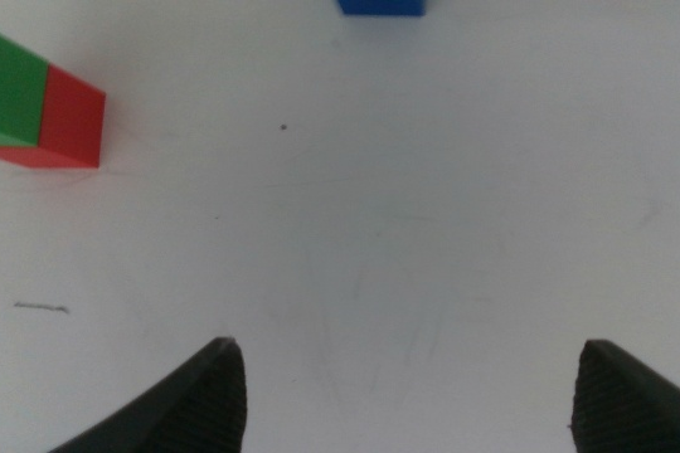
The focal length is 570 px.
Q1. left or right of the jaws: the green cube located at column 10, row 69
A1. left

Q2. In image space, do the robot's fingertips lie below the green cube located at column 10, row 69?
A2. yes

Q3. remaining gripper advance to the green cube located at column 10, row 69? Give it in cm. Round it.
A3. about 19 cm

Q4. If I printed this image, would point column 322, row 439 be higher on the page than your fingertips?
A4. no

